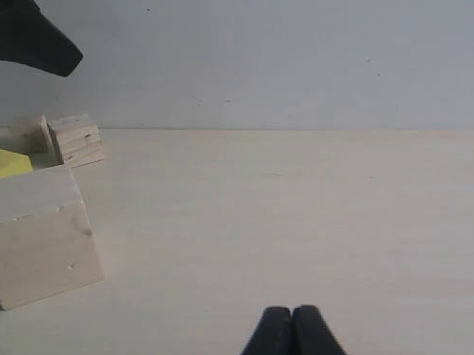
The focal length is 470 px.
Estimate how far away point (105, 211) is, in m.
0.505
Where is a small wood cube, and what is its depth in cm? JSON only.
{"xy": [74, 134], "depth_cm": 57.6}
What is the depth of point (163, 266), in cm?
42.5
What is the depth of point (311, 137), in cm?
66.3
